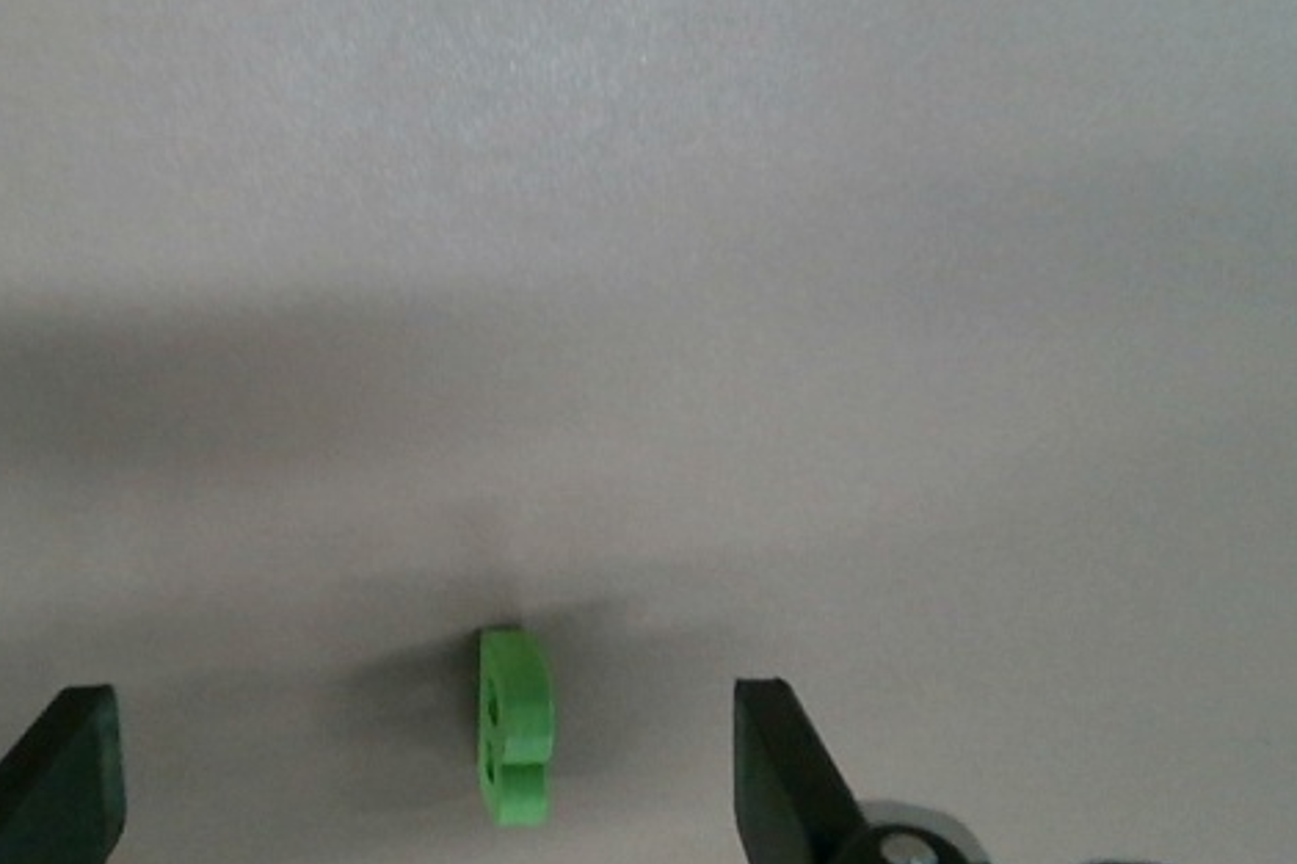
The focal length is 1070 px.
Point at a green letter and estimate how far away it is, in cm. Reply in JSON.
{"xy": [514, 724], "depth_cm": 15.7}
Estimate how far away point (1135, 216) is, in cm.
19.9
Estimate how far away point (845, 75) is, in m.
0.187
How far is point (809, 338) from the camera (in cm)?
19.0
